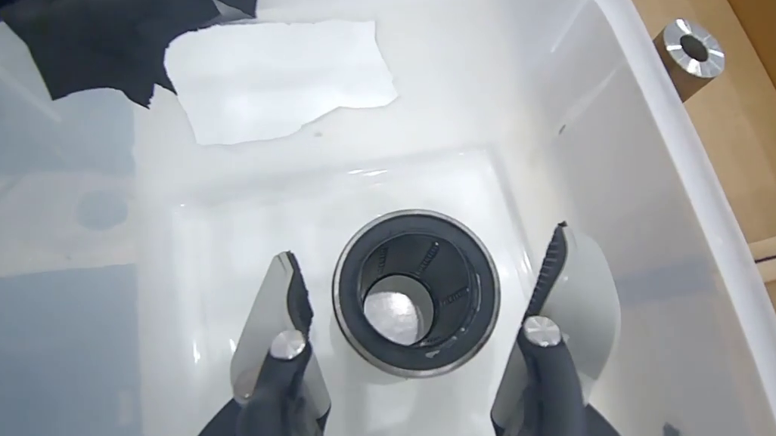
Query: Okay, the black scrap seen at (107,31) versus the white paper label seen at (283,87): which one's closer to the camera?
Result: The black scrap.
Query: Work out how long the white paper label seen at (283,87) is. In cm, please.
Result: 6.9cm.
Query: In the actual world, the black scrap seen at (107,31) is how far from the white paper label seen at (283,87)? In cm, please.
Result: 5.0cm.
